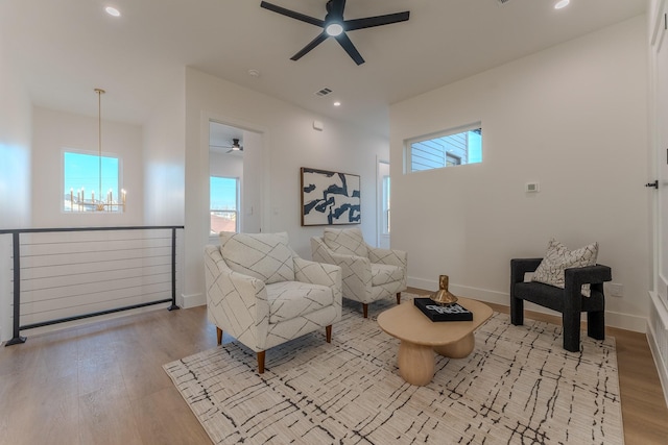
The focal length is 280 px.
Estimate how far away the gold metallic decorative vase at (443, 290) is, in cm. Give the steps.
Opposite edges: (443, 274), (443, 305)
Physical size ≈ 23.4 cm
Apparent size = 305 - 274 = 31 px
Distance from the camera = focal length × physical size / apparent size = 280 × 23.4 / 31 = 211.4 cm
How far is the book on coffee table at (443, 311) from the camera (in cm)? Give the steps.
Opposite edges: (413, 305), (473, 316)
Physical size ≈ 40.1 cm
Apparent size = √((473 - 413)² + (316 - 305)²) = 61 px
Distance from the camera = focal length × physical size / apparent size = 280 × 40.1 / 61 = 184.1 cm
